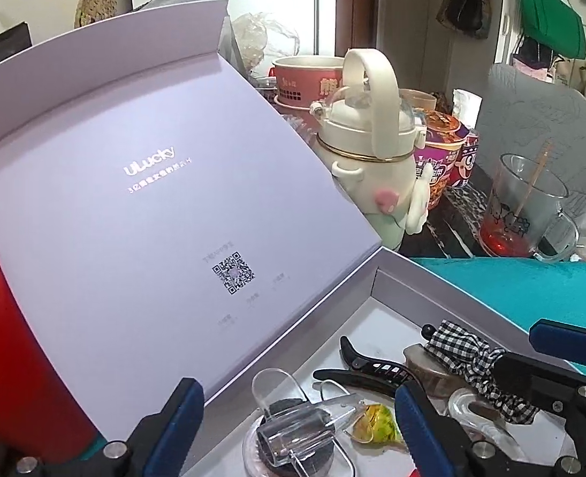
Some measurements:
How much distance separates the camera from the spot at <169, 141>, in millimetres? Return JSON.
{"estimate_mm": 198}
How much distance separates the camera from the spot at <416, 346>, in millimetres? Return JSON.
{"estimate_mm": 203}
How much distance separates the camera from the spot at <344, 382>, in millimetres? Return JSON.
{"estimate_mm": 202}
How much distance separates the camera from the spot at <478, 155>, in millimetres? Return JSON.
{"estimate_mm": 733}
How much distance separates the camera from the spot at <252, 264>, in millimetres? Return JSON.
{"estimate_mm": 187}
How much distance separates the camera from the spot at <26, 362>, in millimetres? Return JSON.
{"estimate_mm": 124}
